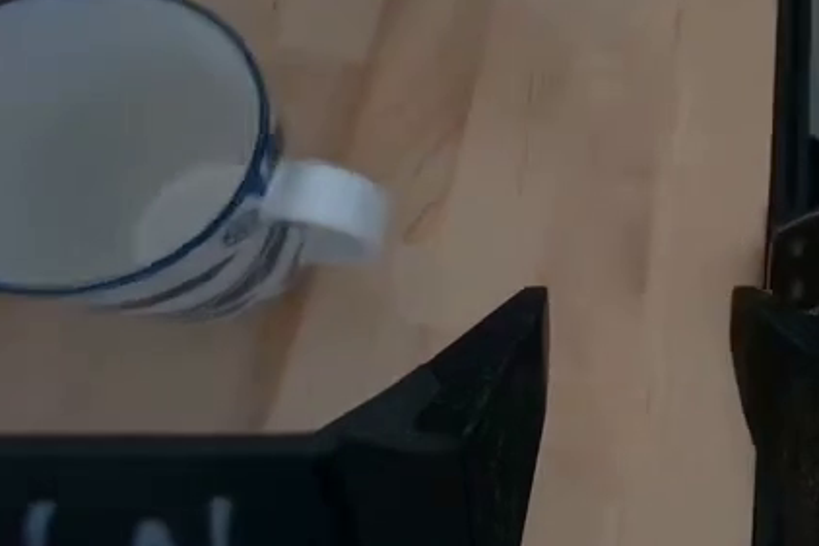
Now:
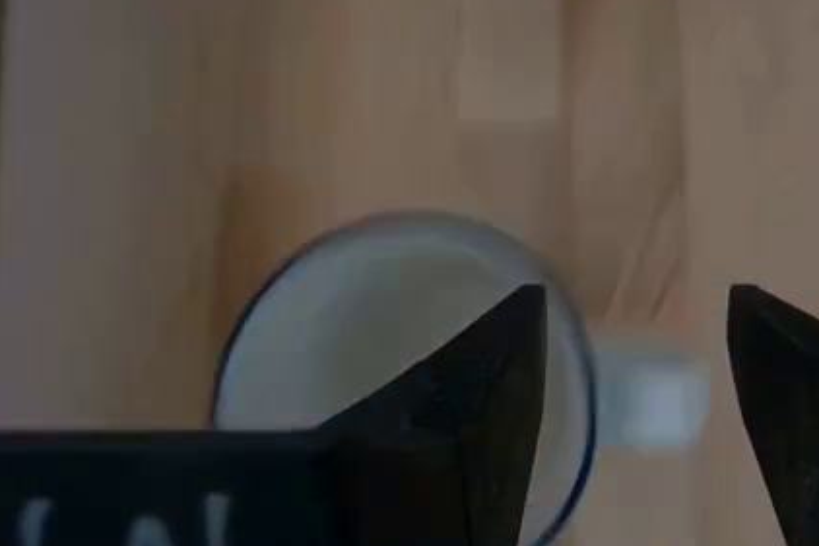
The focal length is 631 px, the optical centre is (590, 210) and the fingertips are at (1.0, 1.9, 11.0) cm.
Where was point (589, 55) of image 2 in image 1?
[403, 23]
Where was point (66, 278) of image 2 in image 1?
out of view
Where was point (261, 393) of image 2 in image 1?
out of view
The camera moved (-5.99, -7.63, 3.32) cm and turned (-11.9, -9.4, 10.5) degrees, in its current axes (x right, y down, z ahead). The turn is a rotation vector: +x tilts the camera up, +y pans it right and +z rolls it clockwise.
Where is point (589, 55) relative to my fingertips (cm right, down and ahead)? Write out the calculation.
Same point in image 1: (403, 23)
Lens distortion: small
Corrected for the turn = (403, 23) rotated by (11.9, 9.4, -10.5) degrees = (457, -89)
Parallax in y = -89 − 55 = -144 px
Pixels from centre = -89 − 210 = -299 px
Depth = (focal length × move down − pixels from centre × move ahead) / parallax = (631 × (-7.63) − (-299) × 3.32) / (-144) = (-4814.53 − (-992.68)) / (-144) = -3821.85 / (-144) = 26.5 cm
Right of the camera = (x − centre x) × depth / focal length = (589 − 590) × 26.5 / 631 = 0.0 cm
Down from the camera = (y − centre y) × depth / focal length = (55 − 210) × 26.5 / 631 = -6.5 cm
Offset = (right, down, depth) − fingertips = (0.0, -6.5, 26.5) − (1.0, 1.9, 11.0) = (-1.0, -8.4, 15.5) cm
Between the fingers? no
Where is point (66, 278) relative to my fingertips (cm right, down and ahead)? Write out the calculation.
Same point in image 1: out of view, so can't triangulate
Estimated depth ≈ 24.0 cm
Right of the camera ≈ -20.2 cm
Down from the camera ≈ 2.6 cm
Offset = (right, down, depth) − fingertips = (-20.2, 2.6, 24.0) − (1.0, 1.9, 11.0) = (-21.2, 0.7, 13.0) cm
Between the fingers? no
